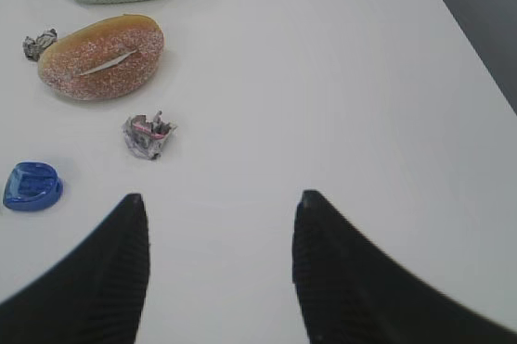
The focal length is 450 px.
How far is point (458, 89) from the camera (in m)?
0.443
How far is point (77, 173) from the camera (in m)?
0.379
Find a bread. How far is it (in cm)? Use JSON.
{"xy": [70, 66], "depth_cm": 38.7}
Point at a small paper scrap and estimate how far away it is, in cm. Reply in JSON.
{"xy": [146, 136], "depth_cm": 36.9}
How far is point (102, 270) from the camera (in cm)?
8.2
